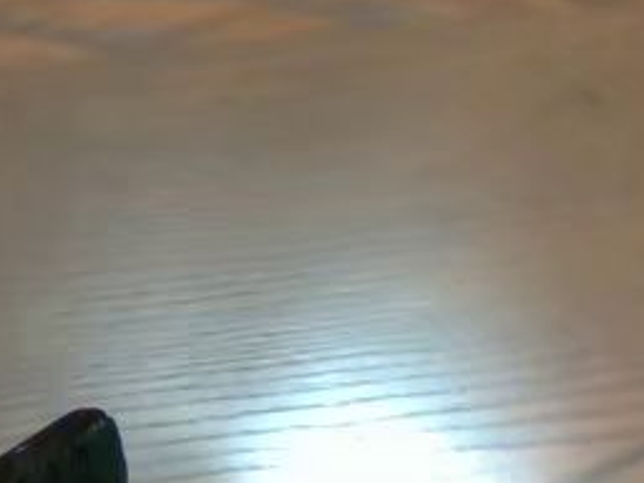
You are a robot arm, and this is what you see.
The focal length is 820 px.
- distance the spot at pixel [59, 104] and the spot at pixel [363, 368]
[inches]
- That's roughly 5.8 inches.
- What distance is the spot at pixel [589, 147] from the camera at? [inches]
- The spot at pixel [589, 147] sits about 12.2 inches away.
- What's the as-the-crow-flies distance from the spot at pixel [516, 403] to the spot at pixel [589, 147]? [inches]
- Around 4.2 inches.
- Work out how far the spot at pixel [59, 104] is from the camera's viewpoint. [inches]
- Depth: 11.5 inches.
